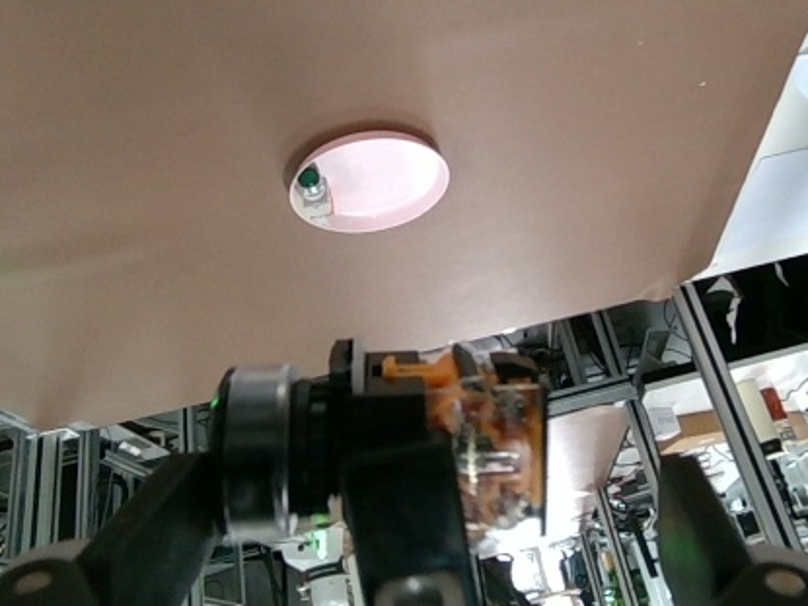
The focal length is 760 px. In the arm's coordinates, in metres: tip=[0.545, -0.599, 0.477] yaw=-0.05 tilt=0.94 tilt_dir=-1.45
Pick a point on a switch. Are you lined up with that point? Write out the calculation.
Switch: pixel (489, 445)
Going straight down, the gripper lands at: (435, 496)
Offset right in the picture ~ 0.014 m
Offset up in the picture ~ 0.003 m
Picture right, in the arm's axes = (cos(yaw), sin(yaw)) = (cos(-0.05), sin(-0.05)) = (0.999, -0.050)
Picture up, in the arm's axes = (-sin(yaw), cos(yaw)) = (0.050, 0.999)
Move = offset right * picture right + offset up * picture up = 0.014 * (0.999, -0.050) + 0.003 * (0.050, 0.999) = (0.014, 0.002) m
New position = tip + move = (0.545, -0.599) + (0.014, 0.002) = (0.559, -0.597) m
Distance to move = sqrt(0.014**2 + 0.002**2) = 0.014 m
Lined up (within 0.02 m)? 0.014 < 0.02, so yes
